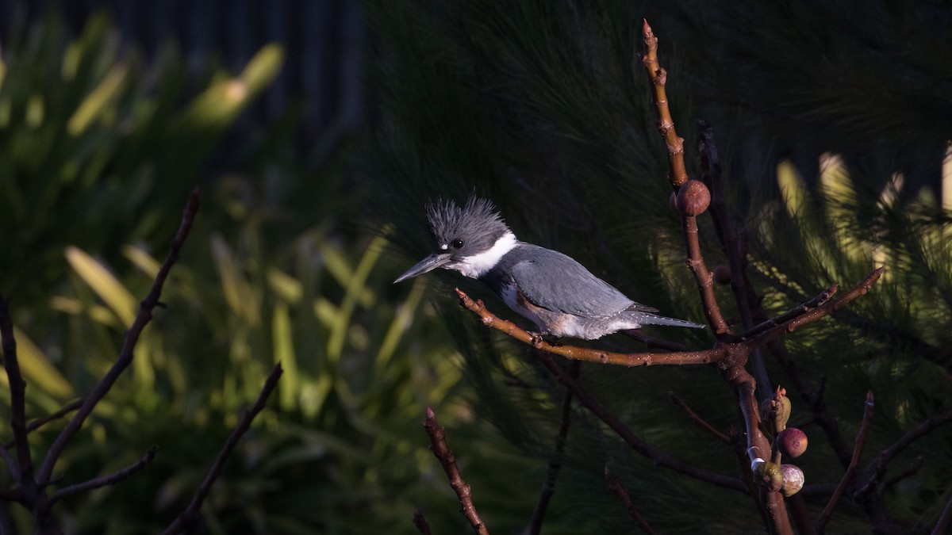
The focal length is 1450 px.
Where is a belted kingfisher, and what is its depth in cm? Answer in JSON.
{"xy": [530, 273], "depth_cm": 137.6}
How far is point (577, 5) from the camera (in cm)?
169.5
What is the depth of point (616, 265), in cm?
189.7
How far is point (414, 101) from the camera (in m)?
1.90
